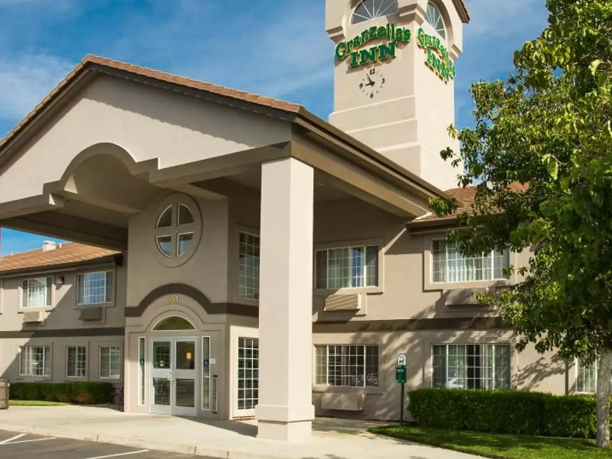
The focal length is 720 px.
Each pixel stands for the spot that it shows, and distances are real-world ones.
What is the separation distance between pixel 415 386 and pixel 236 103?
30.9 ft

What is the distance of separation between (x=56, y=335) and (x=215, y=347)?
44.3ft

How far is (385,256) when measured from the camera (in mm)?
22061

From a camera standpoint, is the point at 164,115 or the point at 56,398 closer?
the point at 164,115

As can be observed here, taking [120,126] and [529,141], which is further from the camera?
[120,126]

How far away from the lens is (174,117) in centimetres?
1936

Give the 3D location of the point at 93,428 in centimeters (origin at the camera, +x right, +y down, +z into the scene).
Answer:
(-531, 507, 1891)

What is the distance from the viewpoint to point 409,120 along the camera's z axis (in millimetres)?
26225

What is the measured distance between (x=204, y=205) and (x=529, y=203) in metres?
11.2

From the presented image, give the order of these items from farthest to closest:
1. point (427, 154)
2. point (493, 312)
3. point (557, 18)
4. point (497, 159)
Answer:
point (427, 154), point (493, 312), point (497, 159), point (557, 18)

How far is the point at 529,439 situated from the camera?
1596 centimetres

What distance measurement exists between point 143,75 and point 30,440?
30.8ft

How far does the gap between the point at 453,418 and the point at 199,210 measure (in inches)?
393

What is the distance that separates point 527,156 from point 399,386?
9464 mm

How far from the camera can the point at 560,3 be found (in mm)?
12052

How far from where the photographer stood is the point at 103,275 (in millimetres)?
31021

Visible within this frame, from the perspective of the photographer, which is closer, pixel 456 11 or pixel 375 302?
pixel 375 302

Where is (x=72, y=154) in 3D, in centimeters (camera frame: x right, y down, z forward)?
(-654, -208, 2211)

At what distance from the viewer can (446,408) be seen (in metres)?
18.4

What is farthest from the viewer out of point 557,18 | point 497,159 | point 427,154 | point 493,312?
point 427,154

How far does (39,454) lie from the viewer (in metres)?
15.2

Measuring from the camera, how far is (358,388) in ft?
72.0

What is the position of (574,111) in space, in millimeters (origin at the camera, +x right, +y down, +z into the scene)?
(3626, -1596, 9526)
